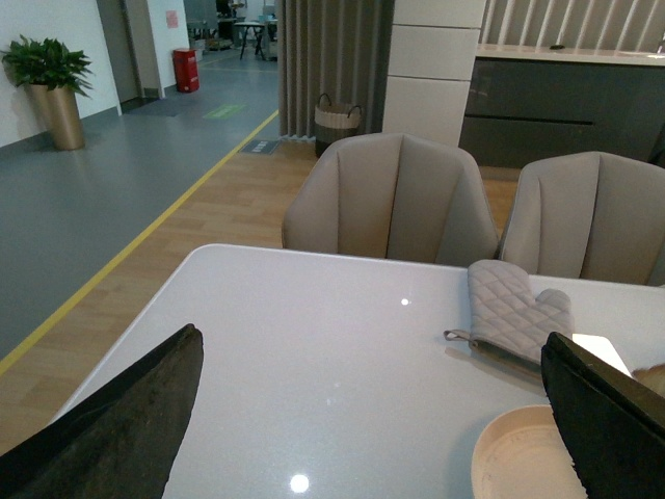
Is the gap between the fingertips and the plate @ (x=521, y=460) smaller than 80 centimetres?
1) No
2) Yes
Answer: 2
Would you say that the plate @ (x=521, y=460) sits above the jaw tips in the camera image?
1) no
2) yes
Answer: 1
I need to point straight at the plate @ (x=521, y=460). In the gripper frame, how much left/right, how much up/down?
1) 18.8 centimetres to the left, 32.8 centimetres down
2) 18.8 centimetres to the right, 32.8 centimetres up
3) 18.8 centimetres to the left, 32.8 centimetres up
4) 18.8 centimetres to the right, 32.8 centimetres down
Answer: 4
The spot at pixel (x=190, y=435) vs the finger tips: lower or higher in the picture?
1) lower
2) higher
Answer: 1
